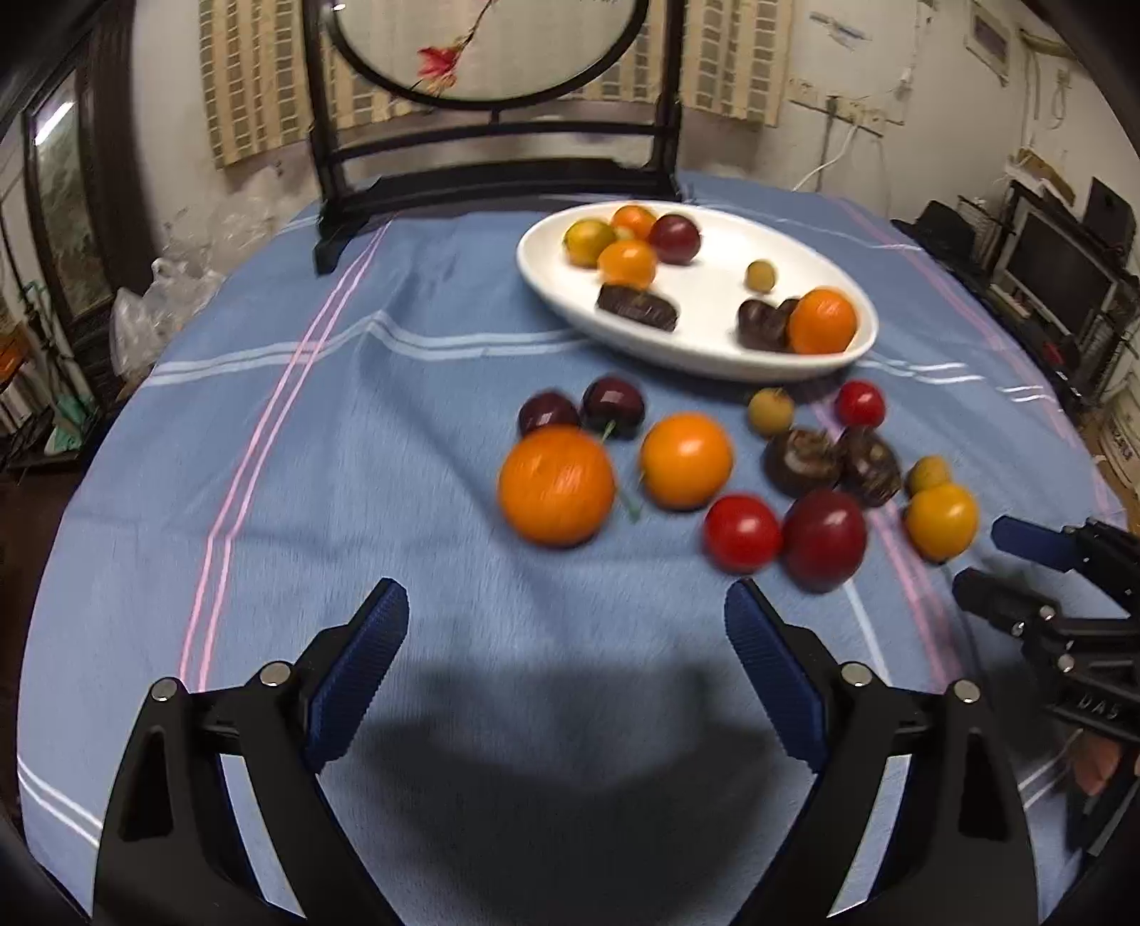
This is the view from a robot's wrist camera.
Perspective aside, which is smaller, the red tomato at pixel 742,528 or the big orange at pixel 556,480?
The red tomato.

Which way across the photo must the round orange citrus fruit at pixel 825,323 be dragged so that it reaches the big orange at pixel 556,480? Answer right or left.
Left.

Compared with the big orange at pixel 556,480, is the red tomato at pixel 742,528 further right or left in the photo?
Right.

Measured from the camera, is the big orange at pixel 556,480 farther or closer than the white plate at pixel 706,290?
Closer.

Would carrying the white plate at pixel 706,290 to the round orange citrus fruit at pixel 825,323 move it farther from the camera or closer to the camera?
Closer.

The red tomato at pixel 742,528 doesn't move. Which direction in the frame, up or down, does the white plate at pixel 706,290 have to travel to reach it?
Down.

Vertically in the frame, which direction is the white plate at pixel 706,290 from the big orange at pixel 556,480: down or up?
Up.

